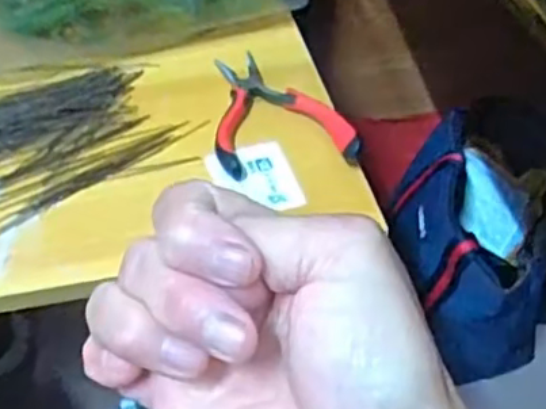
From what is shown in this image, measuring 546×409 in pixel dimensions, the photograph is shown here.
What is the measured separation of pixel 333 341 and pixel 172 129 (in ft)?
1.127

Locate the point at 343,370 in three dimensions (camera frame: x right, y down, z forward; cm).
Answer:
(1.8, 4.2, 19.4)

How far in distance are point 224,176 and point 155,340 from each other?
281 millimetres

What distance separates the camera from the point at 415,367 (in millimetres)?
194

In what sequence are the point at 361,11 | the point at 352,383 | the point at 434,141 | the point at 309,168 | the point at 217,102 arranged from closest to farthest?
the point at 352,383 → the point at 309,168 → the point at 217,102 → the point at 434,141 → the point at 361,11

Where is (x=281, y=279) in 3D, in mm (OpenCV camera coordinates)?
(2, 21, 212)

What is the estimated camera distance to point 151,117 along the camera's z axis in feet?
1.722

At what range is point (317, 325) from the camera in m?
0.198

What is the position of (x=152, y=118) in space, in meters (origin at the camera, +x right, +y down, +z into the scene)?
(-0.083, -0.059, 0.524)

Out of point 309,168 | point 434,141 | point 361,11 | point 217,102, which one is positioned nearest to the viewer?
point 309,168

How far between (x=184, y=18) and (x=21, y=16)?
0.404 feet

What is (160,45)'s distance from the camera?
57.7 centimetres

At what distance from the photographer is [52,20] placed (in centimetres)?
57.1

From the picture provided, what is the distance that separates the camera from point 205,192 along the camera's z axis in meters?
0.225

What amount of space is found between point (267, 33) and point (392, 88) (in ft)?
2.017

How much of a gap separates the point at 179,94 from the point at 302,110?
9.1cm

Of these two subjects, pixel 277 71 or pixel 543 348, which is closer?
pixel 277 71

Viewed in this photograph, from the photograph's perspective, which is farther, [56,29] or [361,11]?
[361,11]

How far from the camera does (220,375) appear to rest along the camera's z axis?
0.231 m

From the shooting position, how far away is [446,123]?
919mm

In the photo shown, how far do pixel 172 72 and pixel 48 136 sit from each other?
10.5 centimetres

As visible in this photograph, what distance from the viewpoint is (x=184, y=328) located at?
0.206 m

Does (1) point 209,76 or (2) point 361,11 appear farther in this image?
(2) point 361,11
